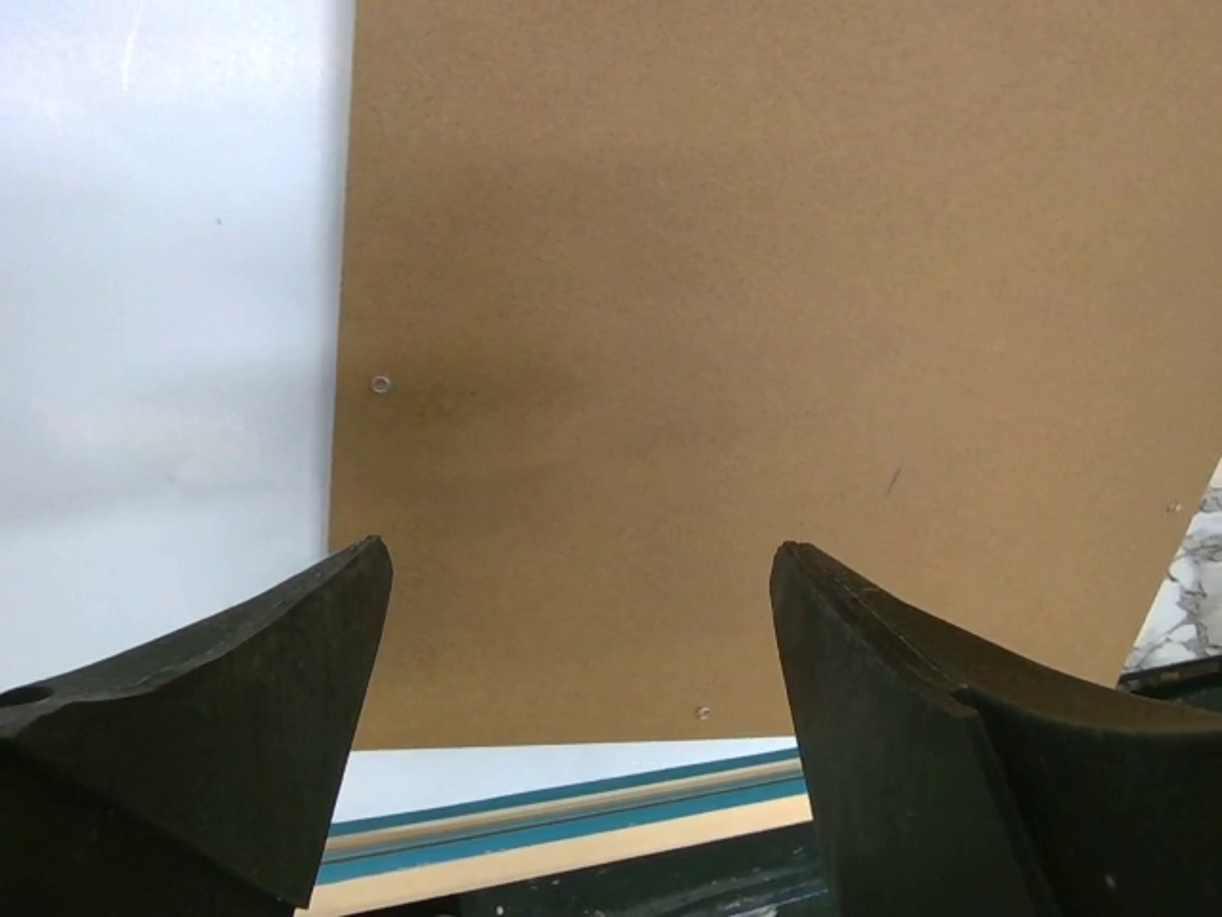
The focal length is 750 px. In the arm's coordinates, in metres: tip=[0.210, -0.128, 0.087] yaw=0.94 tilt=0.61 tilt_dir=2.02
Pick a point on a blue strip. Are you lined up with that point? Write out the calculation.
Blue strip: pixel (575, 814)
Where the gripper would land, going straight down: (515, 453)
Offset right in the image ~ 0.014 m
Offset up in the image ~ -0.137 m
Image right, in the arm's axes = (cos(yaw), sin(yaw)) = (cos(0.94), sin(0.94)) = (0.590, 0.808)
Image up, in the arm's axes = (-sin(yaw), cos(yaw)) = (-0.808, 0.590)
Move = offset right * image right + offset up * image up = 0.014 * (0.590, 0.808) + (-0.137) * (-0.808, 0.590) = (0.119, -0.070) m
Goal = tip + move = (0.210, -0.128) + (0.119, -0.070) = (0.329, -0.198) m
Distance to move = sqrt(0.119**2 + (-0.070)**2) = 0.138 m
Lined up (within 0.02 m)? 0.138 >= 0.02, so no
